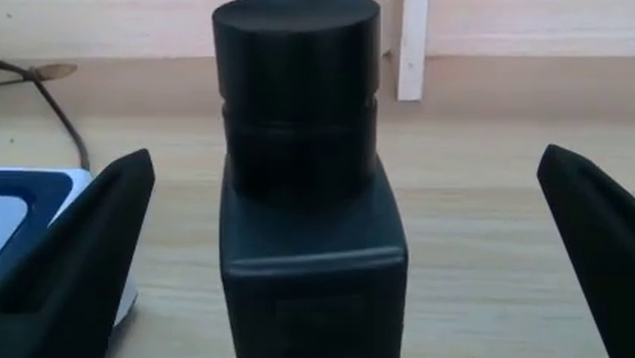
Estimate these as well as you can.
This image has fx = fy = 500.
Looking through the camera, pixel (66, 320) is about 8 centimeters away.
Of pixel (468, 340) and pixel (98, 255), the camera is closer to pixel (98, 255).
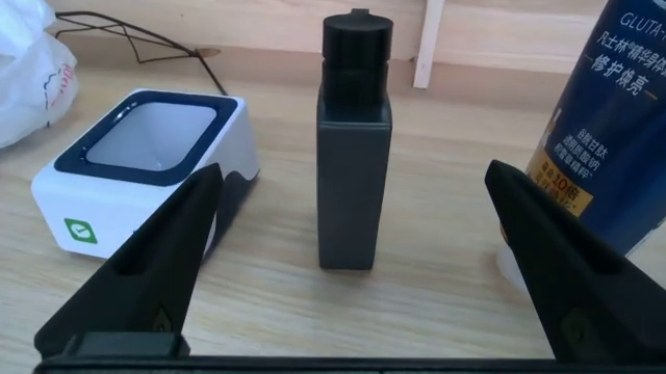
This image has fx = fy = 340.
Looking through the camera, pixel (349, 31) is about 14 centimeters away.
Of pixel (626, 325) and pixel (360, 341), the camera is closer to pixel (626, 325).
